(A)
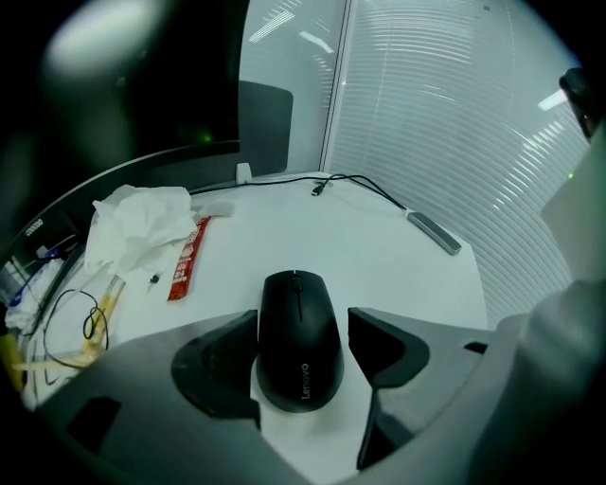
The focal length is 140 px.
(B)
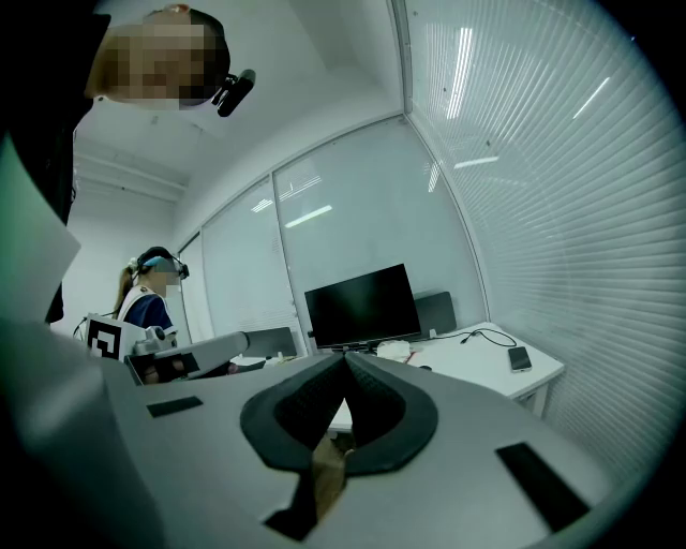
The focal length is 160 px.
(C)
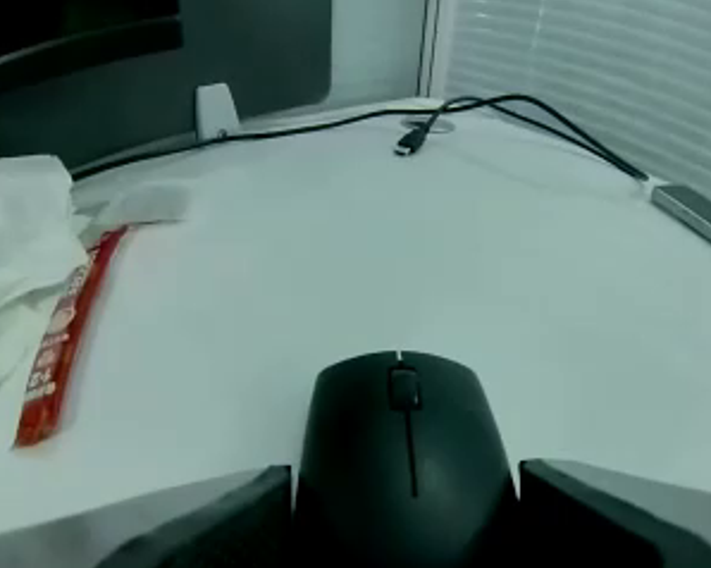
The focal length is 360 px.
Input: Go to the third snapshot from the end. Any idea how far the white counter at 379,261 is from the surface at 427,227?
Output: 205 mm
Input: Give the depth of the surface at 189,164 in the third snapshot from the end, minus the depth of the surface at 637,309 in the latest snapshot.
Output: 66 mm
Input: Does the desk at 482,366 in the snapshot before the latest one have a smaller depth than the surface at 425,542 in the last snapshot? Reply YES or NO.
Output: NO
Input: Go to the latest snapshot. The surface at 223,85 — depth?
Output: 337 mm
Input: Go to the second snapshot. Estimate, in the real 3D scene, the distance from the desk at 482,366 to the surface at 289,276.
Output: 1305 mm
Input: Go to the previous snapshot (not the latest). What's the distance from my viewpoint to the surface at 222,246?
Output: 1640 mm
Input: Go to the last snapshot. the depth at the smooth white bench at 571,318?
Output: 170 mm
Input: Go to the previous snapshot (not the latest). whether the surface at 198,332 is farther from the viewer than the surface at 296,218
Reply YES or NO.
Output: YES
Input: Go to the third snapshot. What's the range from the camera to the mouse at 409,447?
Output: 98 mm
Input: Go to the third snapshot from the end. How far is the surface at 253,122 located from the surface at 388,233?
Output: 398 mm
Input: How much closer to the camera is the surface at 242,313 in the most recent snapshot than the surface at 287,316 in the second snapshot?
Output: 1079 mm
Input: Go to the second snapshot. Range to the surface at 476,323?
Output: 812 mm
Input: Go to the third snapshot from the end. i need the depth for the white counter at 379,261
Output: 183 mm
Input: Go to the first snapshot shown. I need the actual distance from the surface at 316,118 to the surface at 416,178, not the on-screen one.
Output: 418 mm
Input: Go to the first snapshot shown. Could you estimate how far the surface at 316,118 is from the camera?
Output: 444 mm
